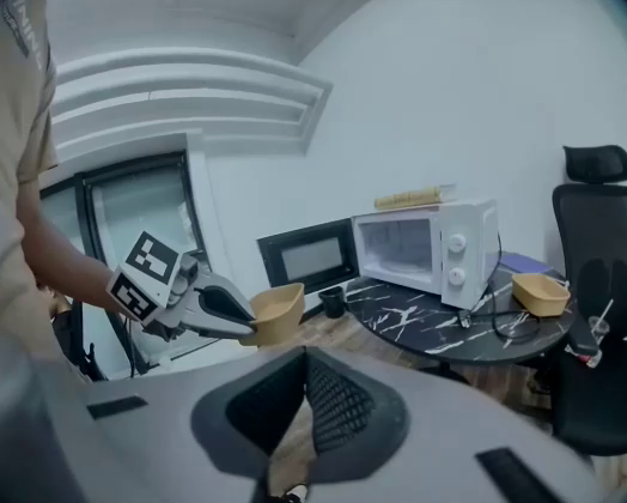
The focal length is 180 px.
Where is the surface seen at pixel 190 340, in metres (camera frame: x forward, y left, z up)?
(1.292, 1.073, -0.781)

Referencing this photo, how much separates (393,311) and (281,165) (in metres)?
1.472

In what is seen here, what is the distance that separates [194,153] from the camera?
1030mm

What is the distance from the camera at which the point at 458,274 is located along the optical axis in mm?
333

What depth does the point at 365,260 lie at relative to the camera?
0.689 meters

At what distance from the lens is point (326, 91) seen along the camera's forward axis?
1.197m

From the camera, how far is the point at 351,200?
1.317 metres

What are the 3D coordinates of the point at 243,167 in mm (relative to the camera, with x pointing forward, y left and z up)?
(1309, 554, 676)

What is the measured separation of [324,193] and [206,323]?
147.7 cm

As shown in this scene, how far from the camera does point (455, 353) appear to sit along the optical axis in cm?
25.8

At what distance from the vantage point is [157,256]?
16.3 centimetres

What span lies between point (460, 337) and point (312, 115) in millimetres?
1780

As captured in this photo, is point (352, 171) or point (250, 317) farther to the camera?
point (352, 171)

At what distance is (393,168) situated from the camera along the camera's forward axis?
3.273 ft

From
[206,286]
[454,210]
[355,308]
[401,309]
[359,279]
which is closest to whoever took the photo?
[206,286]

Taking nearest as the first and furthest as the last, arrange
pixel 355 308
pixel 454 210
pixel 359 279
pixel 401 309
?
1. pixel 454 210
2. pixel 401 309
3. pixel 355 308
4. pixel 359 279

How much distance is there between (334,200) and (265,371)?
4.843ft

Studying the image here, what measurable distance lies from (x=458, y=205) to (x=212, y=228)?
1.297 metres

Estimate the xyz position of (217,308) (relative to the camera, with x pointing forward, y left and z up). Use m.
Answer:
(0.246, 0.146, -0.086)

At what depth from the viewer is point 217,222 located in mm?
1154

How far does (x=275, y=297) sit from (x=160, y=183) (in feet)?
5.038

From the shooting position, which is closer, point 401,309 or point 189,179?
point 401,309

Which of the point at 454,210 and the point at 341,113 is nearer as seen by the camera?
the point at 454,210
